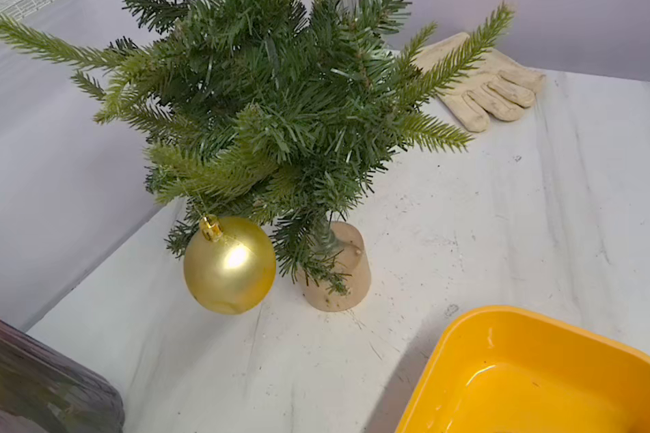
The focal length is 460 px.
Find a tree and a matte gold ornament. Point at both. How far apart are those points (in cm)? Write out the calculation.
Tree: pixel (256, 141), depth ≈ 27.3 cm
Matte gold ornament: pixel (229, 266), depth ≈ 26.8 cm
Difference across the image ≈ 7.0 cm
Depth difference = 27.3 − 26.8 = 0.5 cm
Total distance = √(difference across the image² + depth difference²) = √(7.0² + 0.5²) = 7.0 cm
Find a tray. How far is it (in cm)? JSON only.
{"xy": [525, 377], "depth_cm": 38.1}
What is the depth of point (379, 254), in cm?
51.7
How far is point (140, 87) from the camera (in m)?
0.297
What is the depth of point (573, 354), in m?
0.345
